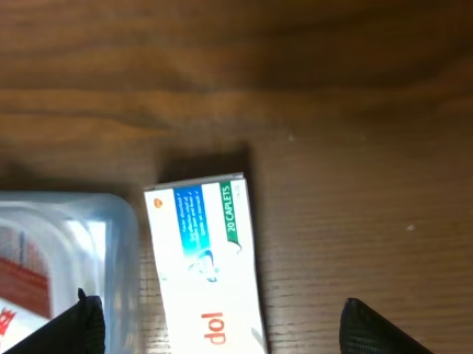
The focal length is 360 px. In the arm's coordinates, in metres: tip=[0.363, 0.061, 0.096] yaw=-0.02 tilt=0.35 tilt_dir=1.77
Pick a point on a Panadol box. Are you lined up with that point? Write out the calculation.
Panadol box: pixel (199, 207)
Where the gripper would land: (235, 251)
Gap right in the picture ≈ -0.017 m
Gap up in the picture ≈ 0.022 m
Picture right, in the arm's axes = (cos(yaw), sin(yaw)) = (cos(-0.02), sin(-0.02)) = (1.000, -0.020)
Picture up, in the arm's axes = (-sin(yaw), cos(yaw)) = (0.020, 1.000)
Move = gap right × picture right + gap up × picture up = -0.017 × (1.000, -0.020) + 0.022 × (0.020, 1.000) = (-0.017, 0.022) m
Target = tip + move = (0.363, 0.061) + (-0.017, 0.022) = (0.346, 0.083) m
Length of the move = √((-0.017)² + 0.022²) = 0.028 m
Lined up (within 0.02 m)? 0.028 ≥ 0.02, so no
